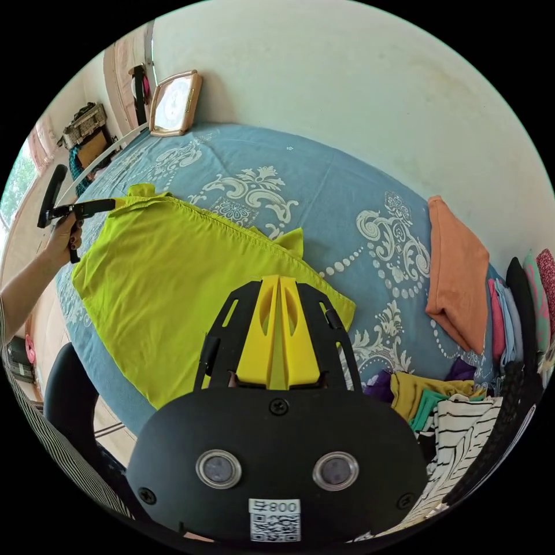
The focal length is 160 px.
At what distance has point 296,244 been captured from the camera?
1.260 ft

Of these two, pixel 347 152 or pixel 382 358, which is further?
pixel 347 152

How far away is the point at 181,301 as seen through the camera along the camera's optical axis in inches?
13.77

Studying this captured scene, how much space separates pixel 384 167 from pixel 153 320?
3.645 ft

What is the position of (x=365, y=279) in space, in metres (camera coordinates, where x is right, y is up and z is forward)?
(0.227, 0.012, 0.409)

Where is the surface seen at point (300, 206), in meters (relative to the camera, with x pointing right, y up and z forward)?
(0.061, 0.244, 0.484)

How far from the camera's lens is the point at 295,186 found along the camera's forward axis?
516 mm

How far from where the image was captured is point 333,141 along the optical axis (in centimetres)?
61.2

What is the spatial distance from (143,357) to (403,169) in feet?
4.056

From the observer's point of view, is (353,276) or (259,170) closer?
(353,276)

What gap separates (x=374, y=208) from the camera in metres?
0.511

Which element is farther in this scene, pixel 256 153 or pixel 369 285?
pixel 256 153

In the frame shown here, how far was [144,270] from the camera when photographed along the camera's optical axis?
0.369m

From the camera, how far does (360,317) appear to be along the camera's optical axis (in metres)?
0.373

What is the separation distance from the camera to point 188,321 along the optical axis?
335 millimetres

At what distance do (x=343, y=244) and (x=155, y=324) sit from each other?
54.4 centimetres

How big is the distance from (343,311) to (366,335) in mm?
94

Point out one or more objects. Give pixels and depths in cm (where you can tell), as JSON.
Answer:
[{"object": "blue patterned bed sheet", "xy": [323, 190], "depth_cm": 51.7}, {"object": "lime green shirt", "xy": [173, 277], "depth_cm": 36.9}, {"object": "framed clock", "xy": [173, 103]}, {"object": "folded orange garment", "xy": [457, 277]}, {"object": "black chair", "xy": [69, 393]}]
